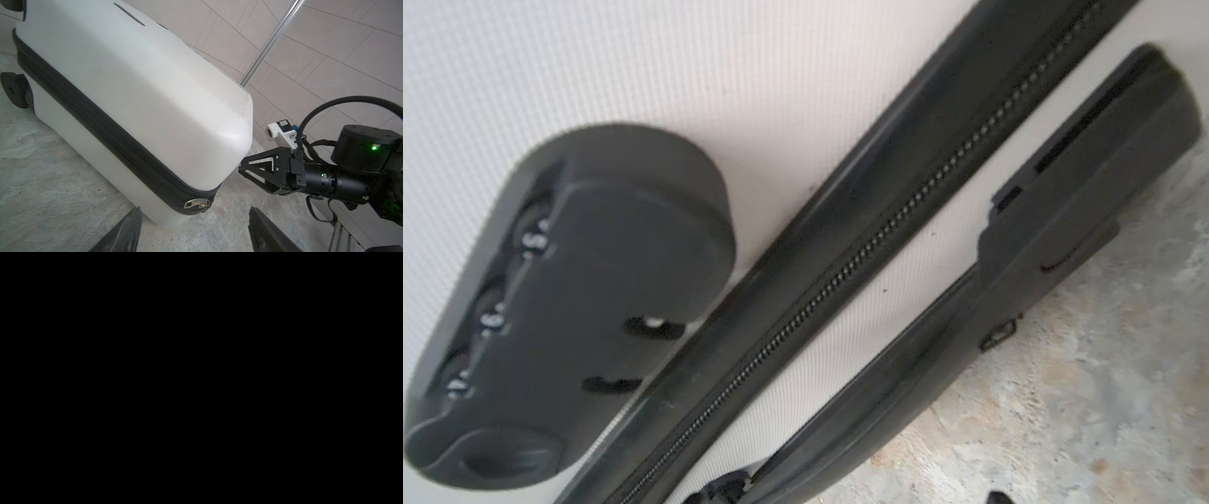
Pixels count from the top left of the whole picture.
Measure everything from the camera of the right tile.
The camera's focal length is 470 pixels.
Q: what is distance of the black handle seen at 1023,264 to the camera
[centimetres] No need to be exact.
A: 11 centimetres
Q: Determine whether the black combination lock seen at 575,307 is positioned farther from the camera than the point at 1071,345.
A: no
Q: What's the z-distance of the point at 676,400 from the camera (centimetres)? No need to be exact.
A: 12 centimetres
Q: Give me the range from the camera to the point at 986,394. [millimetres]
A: 178 millimetres
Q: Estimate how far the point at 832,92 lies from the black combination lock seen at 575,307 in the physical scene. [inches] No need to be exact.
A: 2 inches
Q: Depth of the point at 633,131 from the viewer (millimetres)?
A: 66 millimetres
